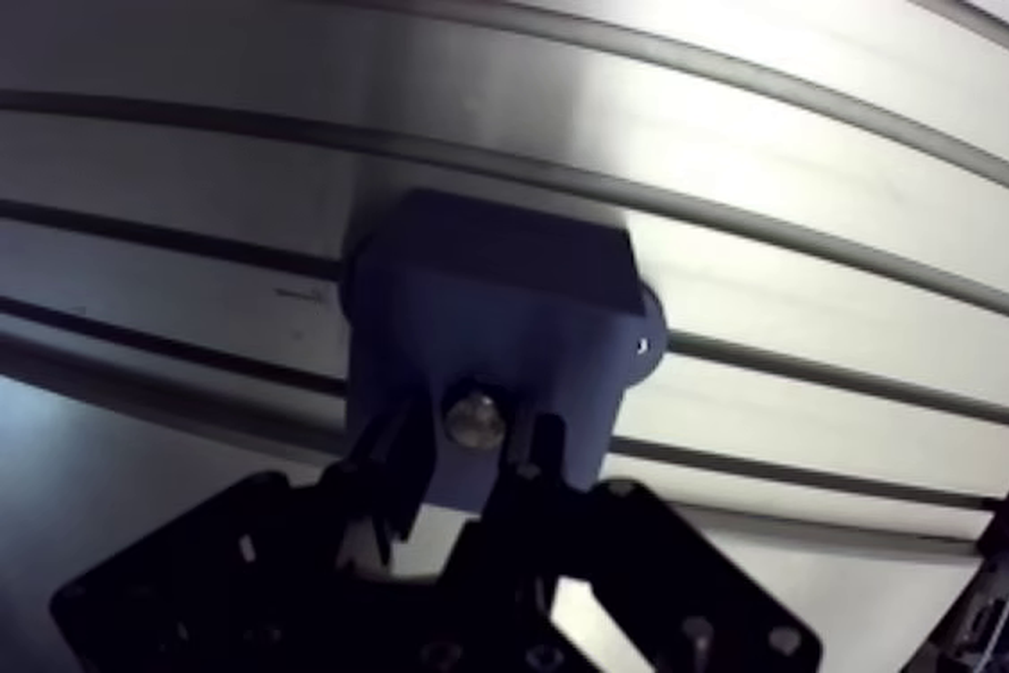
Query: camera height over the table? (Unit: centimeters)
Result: Approx. 22.5 centimetres
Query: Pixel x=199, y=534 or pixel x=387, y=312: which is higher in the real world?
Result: Pixel x=199, y=534
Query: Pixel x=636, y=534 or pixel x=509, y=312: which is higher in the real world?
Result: Pixel x=636, y=534
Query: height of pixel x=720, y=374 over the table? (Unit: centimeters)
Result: Approx. 0.0 centimetres
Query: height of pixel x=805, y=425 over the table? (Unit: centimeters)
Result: Approx. 0.0 centimetres
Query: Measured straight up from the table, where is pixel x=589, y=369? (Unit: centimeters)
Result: Approx. 7.0 centimetres
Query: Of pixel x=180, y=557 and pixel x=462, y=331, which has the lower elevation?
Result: Pixel x=462, y=331
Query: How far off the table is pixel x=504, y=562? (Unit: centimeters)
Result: Approx. 14.9 centimetres
